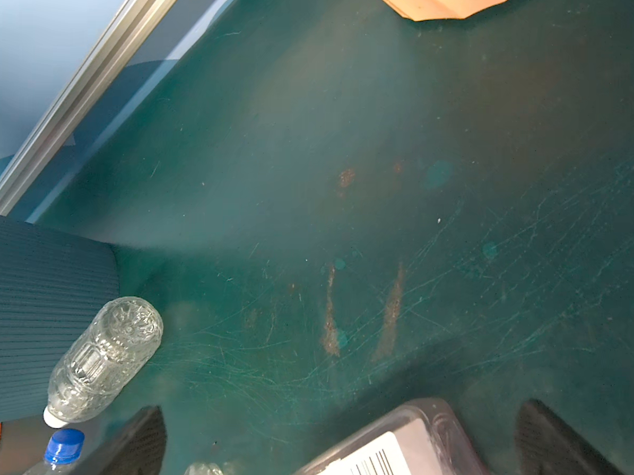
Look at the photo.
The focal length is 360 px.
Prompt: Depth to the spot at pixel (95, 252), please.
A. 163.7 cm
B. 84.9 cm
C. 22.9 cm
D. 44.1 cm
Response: D.

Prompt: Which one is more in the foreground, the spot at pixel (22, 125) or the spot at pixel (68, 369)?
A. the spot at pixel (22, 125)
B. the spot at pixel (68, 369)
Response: B.

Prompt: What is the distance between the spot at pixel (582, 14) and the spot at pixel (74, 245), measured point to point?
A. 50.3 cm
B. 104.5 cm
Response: A.

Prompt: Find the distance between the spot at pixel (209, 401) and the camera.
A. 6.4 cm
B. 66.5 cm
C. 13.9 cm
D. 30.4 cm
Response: D.

